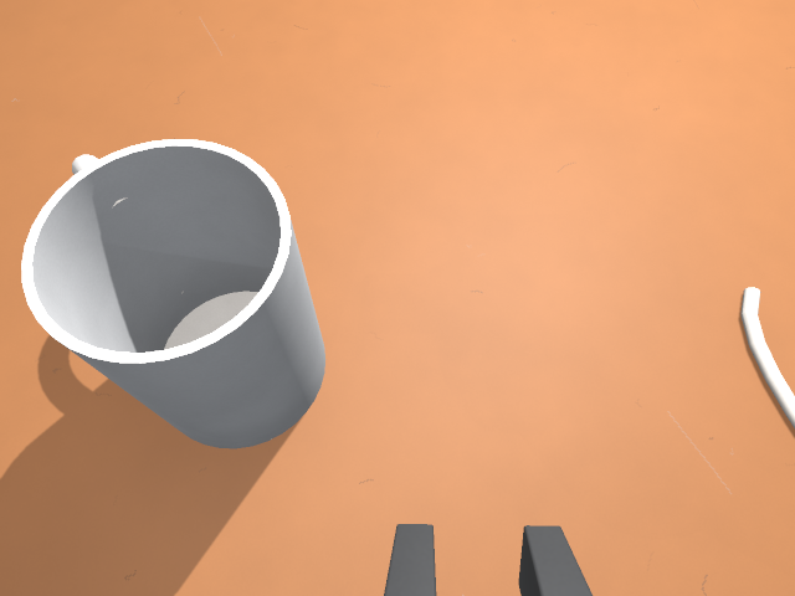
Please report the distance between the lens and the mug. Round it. Roughly 24 centimeters
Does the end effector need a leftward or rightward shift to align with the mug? Left
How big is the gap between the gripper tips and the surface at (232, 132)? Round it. Roughly 29 centimeters
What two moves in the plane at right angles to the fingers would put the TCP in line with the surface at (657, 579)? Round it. 9 centimeters right, 11 centimeters down
